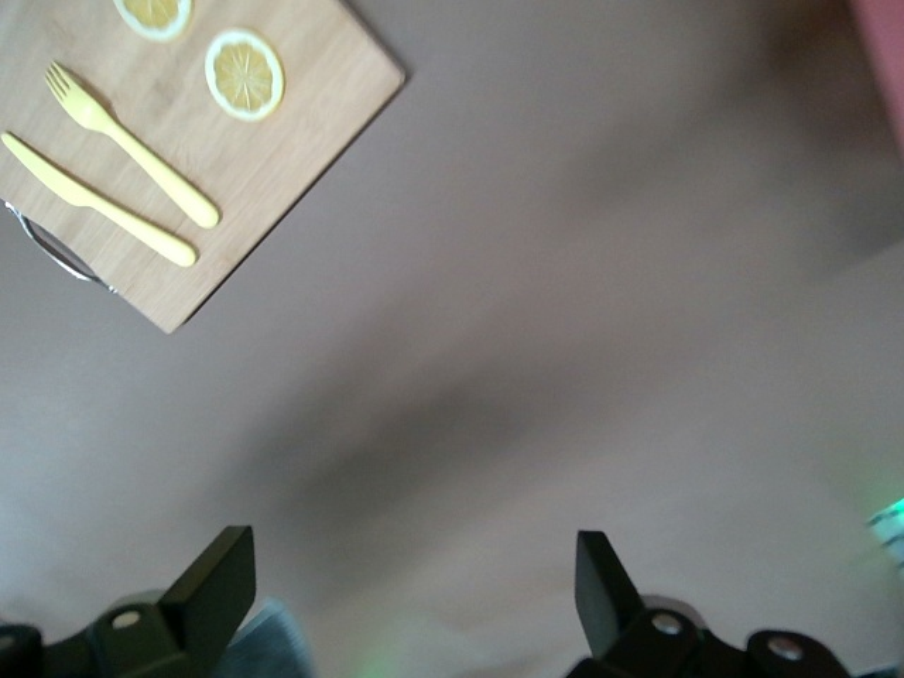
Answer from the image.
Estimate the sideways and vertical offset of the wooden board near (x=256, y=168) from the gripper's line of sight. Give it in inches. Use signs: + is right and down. -5.8, -6.5
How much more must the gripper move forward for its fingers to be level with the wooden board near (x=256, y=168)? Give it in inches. 11.8
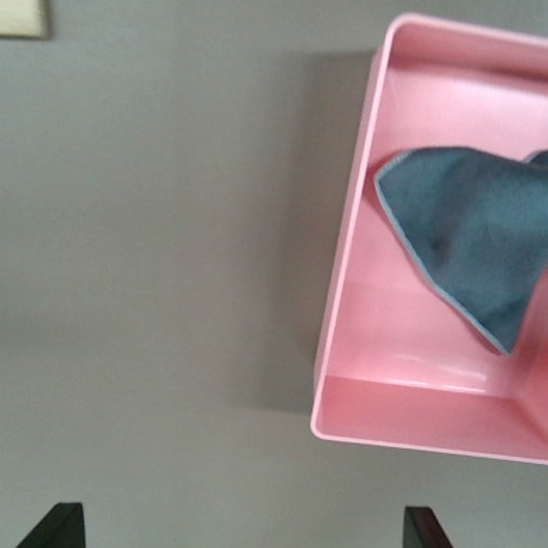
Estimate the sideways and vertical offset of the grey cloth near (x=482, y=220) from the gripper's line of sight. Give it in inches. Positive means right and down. 7.5, -4.4
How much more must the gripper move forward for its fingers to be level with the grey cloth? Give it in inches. 13.1
